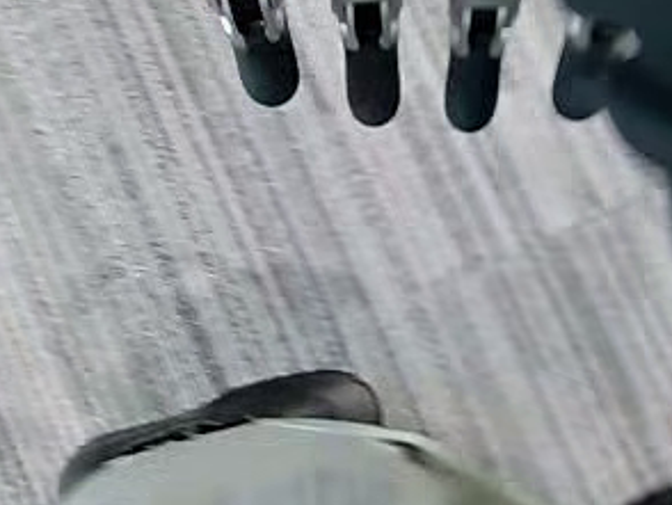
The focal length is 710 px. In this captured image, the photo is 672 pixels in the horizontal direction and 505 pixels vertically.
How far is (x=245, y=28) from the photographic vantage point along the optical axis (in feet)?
0.561

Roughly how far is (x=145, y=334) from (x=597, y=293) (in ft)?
0.965

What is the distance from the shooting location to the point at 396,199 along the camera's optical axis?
479 millimetres

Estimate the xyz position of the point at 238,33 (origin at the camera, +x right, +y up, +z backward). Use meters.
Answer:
(-0.022, 0.051, -0.173)

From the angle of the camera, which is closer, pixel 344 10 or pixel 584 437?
pixel 344 10

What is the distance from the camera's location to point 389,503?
0.198 metres

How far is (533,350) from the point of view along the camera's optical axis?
0.475 m

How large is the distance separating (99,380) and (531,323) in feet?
0.881

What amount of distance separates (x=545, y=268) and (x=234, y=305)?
20.6 cm

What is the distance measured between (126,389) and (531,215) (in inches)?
10.87

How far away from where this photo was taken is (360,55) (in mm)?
184

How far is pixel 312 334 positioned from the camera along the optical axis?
46.8 cm

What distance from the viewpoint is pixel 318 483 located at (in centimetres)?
21.2

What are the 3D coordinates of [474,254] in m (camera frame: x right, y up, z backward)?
(0.093, -0.002, -0.478)

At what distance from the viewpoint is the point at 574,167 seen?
1.598 feet

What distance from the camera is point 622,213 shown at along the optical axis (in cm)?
48.6

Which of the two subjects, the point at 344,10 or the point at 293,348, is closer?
the point at 344,10

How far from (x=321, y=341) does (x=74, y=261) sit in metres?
0.152

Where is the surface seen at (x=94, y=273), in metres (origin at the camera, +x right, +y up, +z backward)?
(-0.139, -0.012, -0.466)

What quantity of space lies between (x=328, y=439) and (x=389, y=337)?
0.803 feet

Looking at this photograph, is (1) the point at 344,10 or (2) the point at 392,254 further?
(2) the point at 392,254
